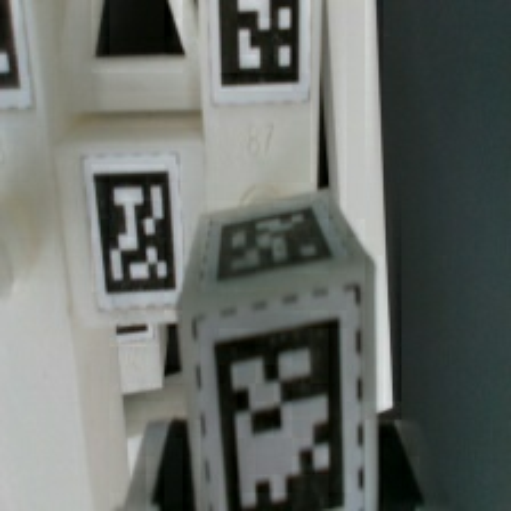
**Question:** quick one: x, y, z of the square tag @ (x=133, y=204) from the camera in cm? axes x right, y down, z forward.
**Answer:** [-3.5, -0.7, 9.9]

